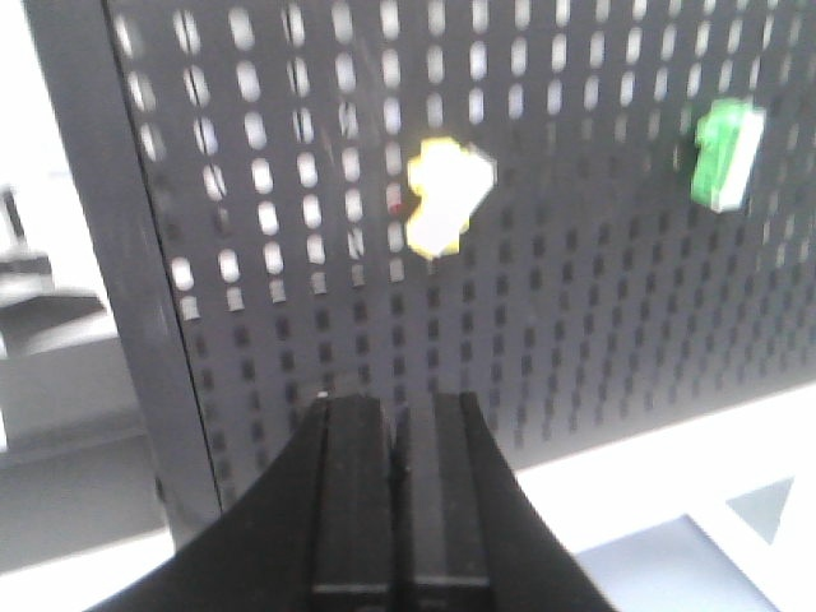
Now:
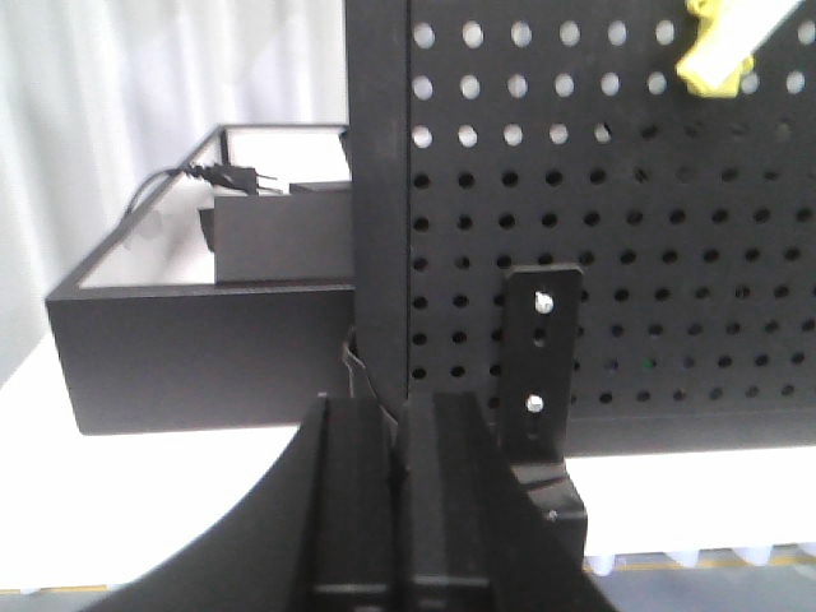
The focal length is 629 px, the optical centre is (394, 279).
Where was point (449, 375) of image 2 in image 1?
hidden
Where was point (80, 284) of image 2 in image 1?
out of view
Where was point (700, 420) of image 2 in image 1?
hidden
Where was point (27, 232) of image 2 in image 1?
out of view
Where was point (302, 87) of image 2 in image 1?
hidden
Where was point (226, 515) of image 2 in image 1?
on the gripper
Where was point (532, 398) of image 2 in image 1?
hidden
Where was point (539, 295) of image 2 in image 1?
hidden
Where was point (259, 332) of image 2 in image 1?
[65, 485]
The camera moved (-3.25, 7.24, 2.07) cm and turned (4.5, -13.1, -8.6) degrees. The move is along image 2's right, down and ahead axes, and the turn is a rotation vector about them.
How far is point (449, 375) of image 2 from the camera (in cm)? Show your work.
In image 1: hidden, so can't triangulate
Depth ≈ 25.7 cm
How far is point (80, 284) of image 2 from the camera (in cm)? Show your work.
In image 1: out of view, so can't triangulate
Depth ≈ 28.0 cm
